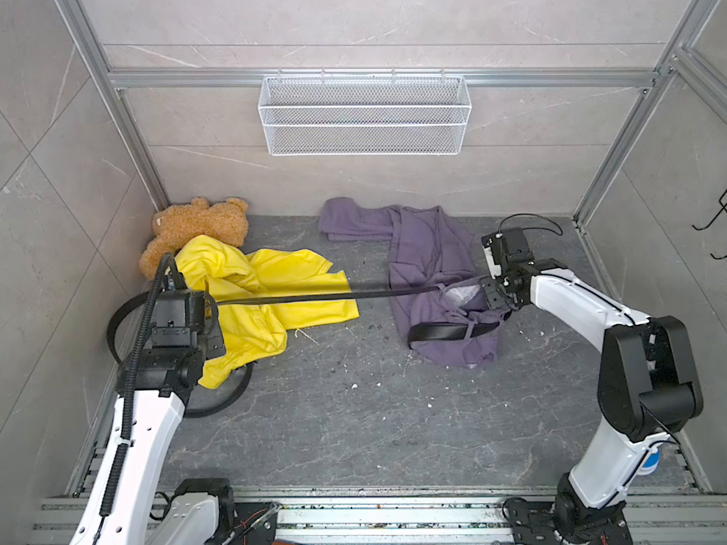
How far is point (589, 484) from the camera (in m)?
0.63
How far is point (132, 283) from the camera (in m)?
1.09
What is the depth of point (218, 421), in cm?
86.8
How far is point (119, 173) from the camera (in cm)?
101.8
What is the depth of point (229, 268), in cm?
94.0
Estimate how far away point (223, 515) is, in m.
0.67
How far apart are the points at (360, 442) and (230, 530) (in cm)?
27.1
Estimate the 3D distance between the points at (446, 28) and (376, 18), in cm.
14.2
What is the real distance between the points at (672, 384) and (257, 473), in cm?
68.5
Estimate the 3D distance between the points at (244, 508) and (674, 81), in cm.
121.0
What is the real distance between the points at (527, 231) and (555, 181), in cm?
15.2
